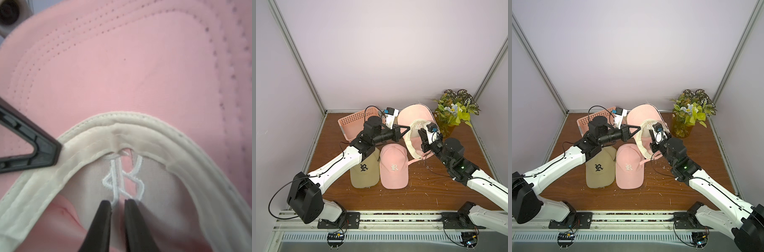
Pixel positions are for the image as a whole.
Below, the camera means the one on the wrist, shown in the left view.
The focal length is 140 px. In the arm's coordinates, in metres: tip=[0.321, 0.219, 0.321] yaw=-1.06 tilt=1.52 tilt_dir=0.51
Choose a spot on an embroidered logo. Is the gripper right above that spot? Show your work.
Embroidered logo: at (123, 176)
Spot straight below the gripper: (111, 207)
Error right in the image ≈ 0.005 m
Error up in the image ≈ 0.006 m
Image right, in the arm's axes = (cos(yaw), sin(yaw)) = (cos(-1.06), sin(-1.06)) = (0.489, -0.872)
Image up, in the arm's axes = (-sin(yaw), cos(yaw)) = (0.872, 0.489)
Move = error right * image right + error up * image up = 0.005 * (0.489, -0.872) + 0.006 * (0.872, 0.489) = (0.008, -0.001) m
Target = tip + move = (0.321, 0.219) + (0.008, -0.001) = (0.329, 0.218) m
Distance to move = sqrt(0.008^2 + (-0.001)^2) = 0.008 m
Lined up (within 0.02 m)? 0.008 < 0.02, so yes
